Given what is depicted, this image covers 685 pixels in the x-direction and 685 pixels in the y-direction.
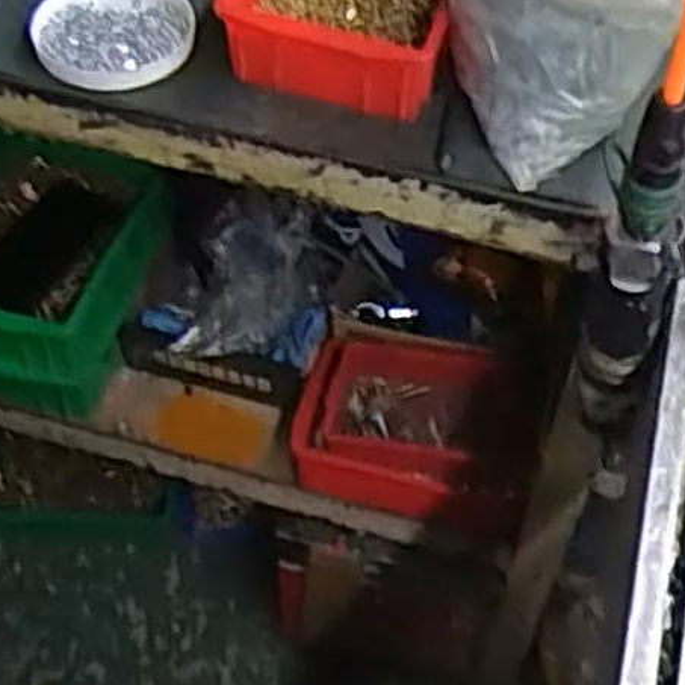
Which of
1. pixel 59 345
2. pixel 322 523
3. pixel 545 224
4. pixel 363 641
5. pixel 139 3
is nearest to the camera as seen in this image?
pixel 545 224

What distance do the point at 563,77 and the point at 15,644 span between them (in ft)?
3.214

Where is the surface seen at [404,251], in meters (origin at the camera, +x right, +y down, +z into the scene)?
(0.056, -0.082, 1.007)

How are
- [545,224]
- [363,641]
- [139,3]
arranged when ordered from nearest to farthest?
[545,224] → [139,3] → [363,641]

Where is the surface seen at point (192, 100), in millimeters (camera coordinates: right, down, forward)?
(-92, -149, 683)

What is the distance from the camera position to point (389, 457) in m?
0.925

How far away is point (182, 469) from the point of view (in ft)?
3.286

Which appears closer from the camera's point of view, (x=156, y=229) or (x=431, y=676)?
(x=156, y=229)

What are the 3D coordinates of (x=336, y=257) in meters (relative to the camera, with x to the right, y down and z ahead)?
(-0.006, -0.078, 1.032)

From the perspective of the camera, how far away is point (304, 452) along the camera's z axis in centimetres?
93.2

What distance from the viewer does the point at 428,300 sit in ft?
3.365

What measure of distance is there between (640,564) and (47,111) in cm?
43.4

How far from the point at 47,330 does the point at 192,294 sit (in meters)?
0.192

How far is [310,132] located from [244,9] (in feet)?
0.265

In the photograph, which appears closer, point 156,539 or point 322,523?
point 322,523

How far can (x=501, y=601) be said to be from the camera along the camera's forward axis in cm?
101.1

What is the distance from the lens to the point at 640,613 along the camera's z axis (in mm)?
519

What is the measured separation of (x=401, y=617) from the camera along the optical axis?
110.6 cm

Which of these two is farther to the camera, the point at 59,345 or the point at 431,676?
the point at 431,676

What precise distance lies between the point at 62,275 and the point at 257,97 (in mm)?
377

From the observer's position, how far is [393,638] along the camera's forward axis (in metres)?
1.156

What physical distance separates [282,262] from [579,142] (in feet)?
1.443

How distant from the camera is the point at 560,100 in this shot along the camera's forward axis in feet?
2.092
